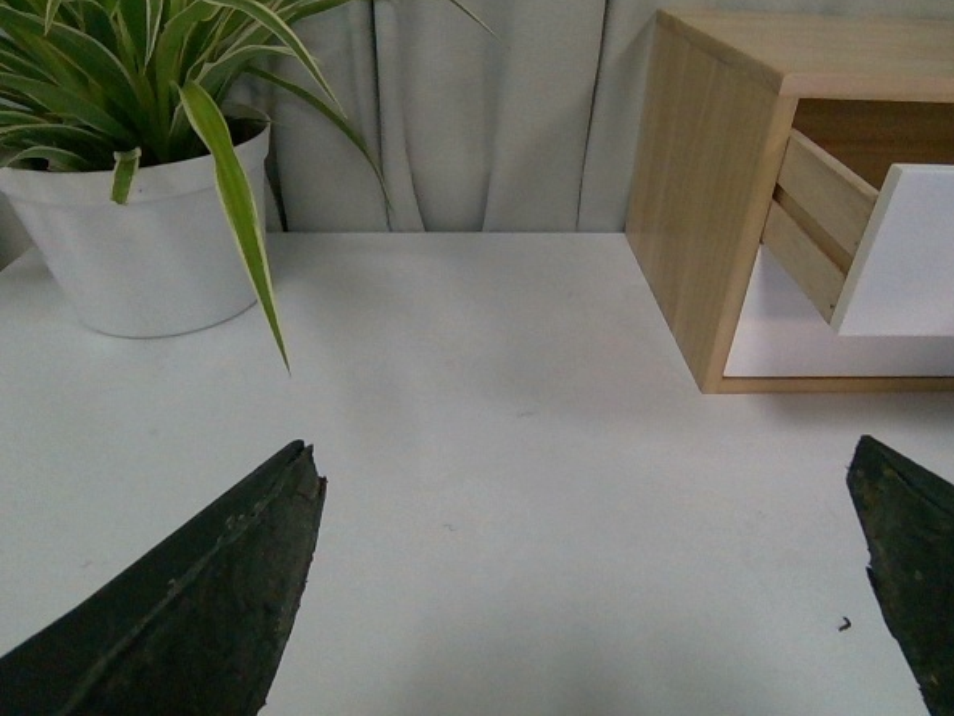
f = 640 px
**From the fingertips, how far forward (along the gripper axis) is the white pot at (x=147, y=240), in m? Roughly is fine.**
0.31 m.

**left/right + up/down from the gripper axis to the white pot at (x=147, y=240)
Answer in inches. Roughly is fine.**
Left: 10 in; down: 3 in.

